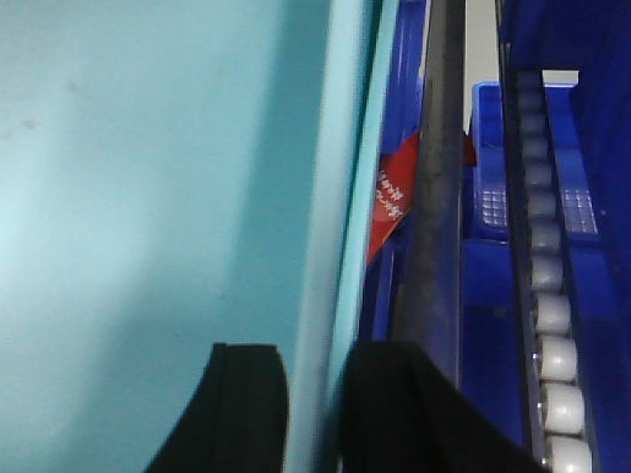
1. how far the point at column 256, row 32 from the point at column 114, row 292
(in mm)
approximately 115 millimetres
2. Verify: the point at column 256, row 32 has smaller depth from the camera than the point at column 237, row 403. Reply YES or NO.
NO
3. If you stretched a string from the point at column 365, row 210 straight to the point at column 237, row 403, how long would it be in mm?
approximately 71 millimetres
